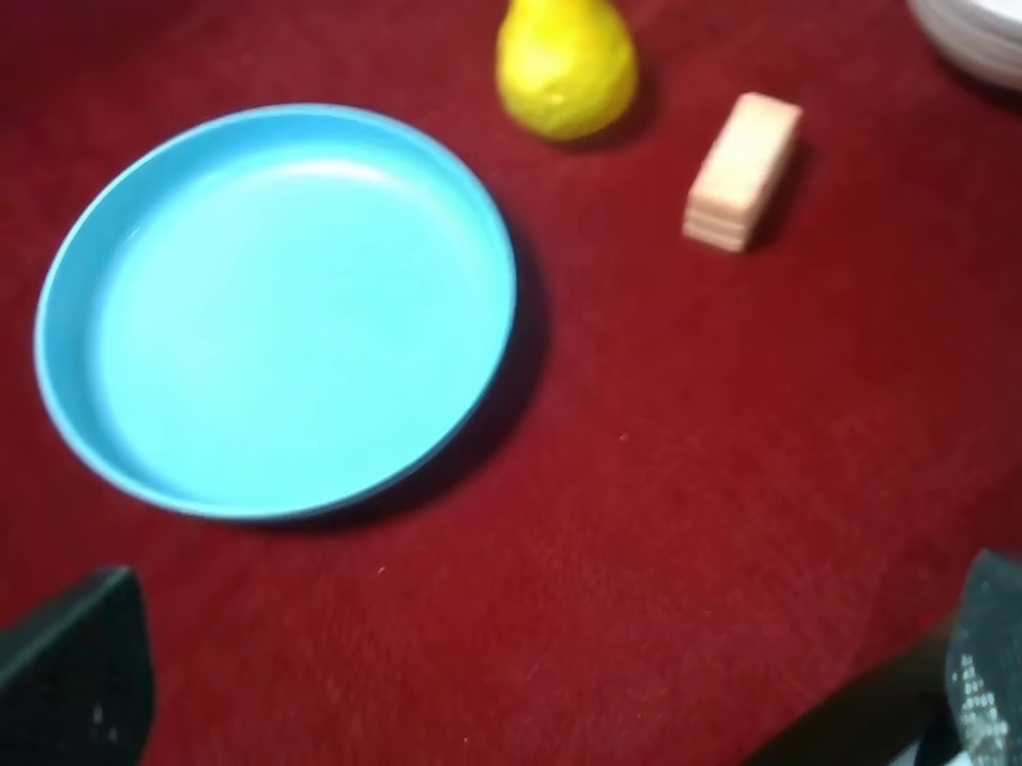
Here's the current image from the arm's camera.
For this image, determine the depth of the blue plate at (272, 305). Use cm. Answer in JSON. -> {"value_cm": 46.1}
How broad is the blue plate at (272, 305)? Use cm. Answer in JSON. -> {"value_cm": 21.1}
